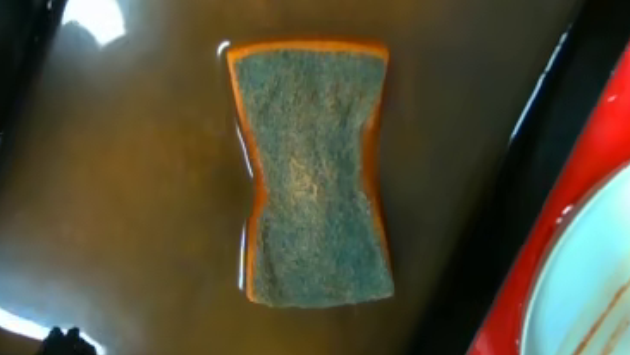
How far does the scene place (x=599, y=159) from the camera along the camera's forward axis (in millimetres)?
227

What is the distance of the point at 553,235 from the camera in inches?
9.10

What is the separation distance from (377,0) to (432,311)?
0.129m

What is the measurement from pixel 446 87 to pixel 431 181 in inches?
1.53

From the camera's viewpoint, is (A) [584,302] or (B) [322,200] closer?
(B) [322,200]

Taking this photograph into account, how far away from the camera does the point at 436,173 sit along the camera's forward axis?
226mm

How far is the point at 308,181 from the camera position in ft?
0.644

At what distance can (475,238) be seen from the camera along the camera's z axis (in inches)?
8.96

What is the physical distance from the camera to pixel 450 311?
8.90 inches

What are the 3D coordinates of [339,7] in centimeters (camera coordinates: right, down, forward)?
(1.0, -6.4, 20.9)

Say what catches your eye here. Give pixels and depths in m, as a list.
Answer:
- sponge (317,169): 0.195 m

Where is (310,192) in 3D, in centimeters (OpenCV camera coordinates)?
(-0.1, 0.5, 19.7)

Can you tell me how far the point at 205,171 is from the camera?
0.724 feet

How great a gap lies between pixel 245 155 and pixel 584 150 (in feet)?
0.461

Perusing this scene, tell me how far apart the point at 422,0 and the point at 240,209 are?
0.107 metres

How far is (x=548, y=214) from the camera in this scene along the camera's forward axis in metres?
0.231
